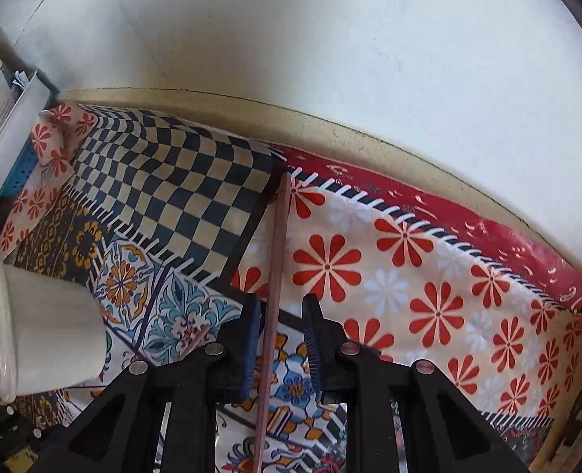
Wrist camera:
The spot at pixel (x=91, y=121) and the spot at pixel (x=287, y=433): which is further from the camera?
The spot at pixel (x=91, y=121), I'd say.
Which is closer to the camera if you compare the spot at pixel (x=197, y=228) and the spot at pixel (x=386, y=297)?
Pretty sure it's the spot at pixel (x=386, y=297).
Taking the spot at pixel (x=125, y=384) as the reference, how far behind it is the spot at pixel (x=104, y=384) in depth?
Just about 2.8 inches.
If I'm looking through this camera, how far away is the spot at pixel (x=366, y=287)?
Around 5.1 inches.
